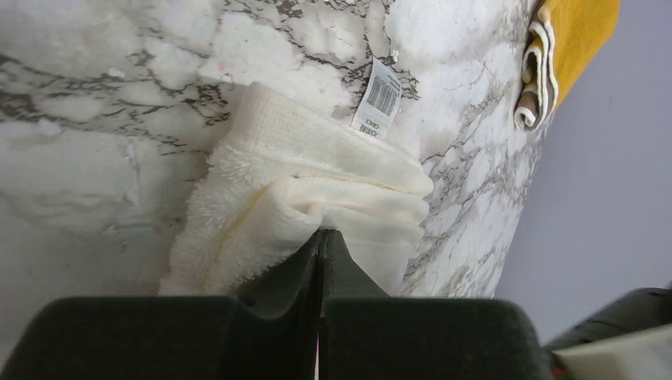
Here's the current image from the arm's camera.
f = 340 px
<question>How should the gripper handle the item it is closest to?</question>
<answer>Pinch a thick fold of the fabric firmly and lift it slowly so that it does not slip.</answer>
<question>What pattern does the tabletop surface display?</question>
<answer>Grey and white marble veining</answer>
<question>Report the depth value at the towel at x=309, y=182. Use cm. Answer in JSON.</question>
<answer>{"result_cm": 12.6}</answer>
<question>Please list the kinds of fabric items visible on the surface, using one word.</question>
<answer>Towels</answer>
<question>Roughly how far is the towel at x=309, y=182 from the point at x=578, y=154 in the actual scene? Use cm. Answer in JSON.</question>
<answer>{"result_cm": 68.0}</answer>
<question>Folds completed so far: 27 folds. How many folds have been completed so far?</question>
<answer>27 folds</answer>
